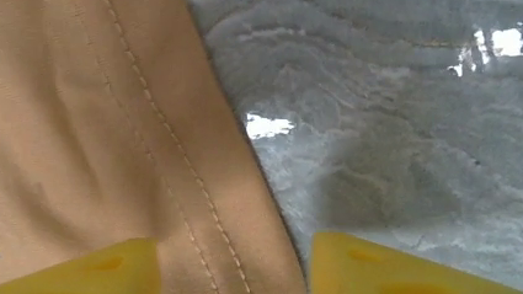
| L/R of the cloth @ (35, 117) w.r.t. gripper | Left |
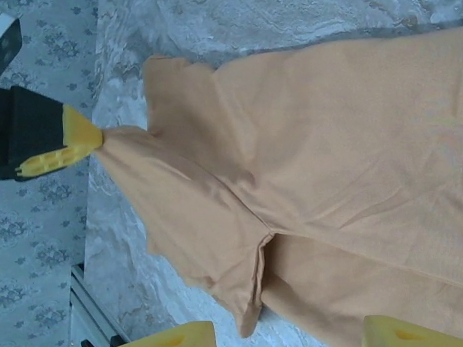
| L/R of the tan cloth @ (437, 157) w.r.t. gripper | Right |
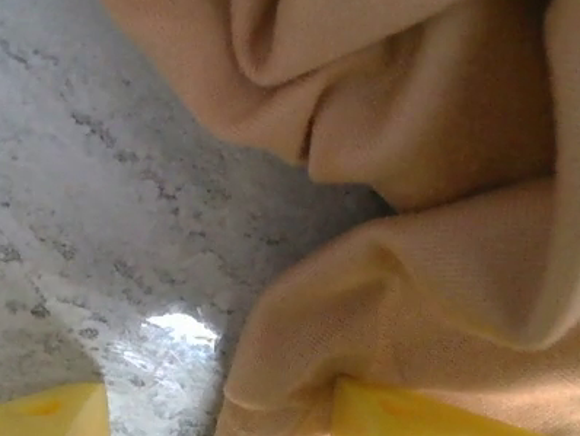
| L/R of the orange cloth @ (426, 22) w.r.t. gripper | Right |
